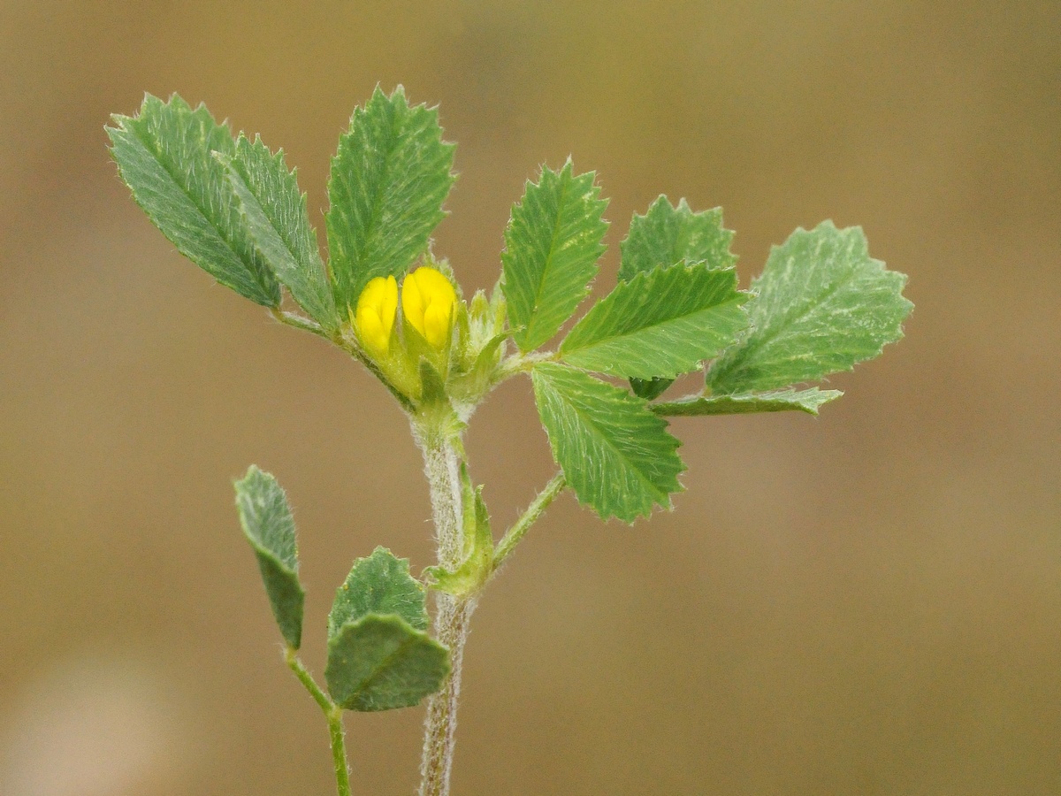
1. How far does the yellow flower bud @ (429,304) lie from the point of view of this shot? (Unit: mm) Return JSON.
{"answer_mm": 65}
2. i need the depth for the small lower leaf @ (749,402)
(Unit: mm) Return JSON.
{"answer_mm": 68}
3. What's the z-distance of the green leaflet @ (384,192) from the camera? (Unit: mm) Return JSON.
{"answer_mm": 69}
4. Camera-to-yellow flower @ (377,314) range? (Unit: mm) Return JSON.
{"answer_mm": 66}
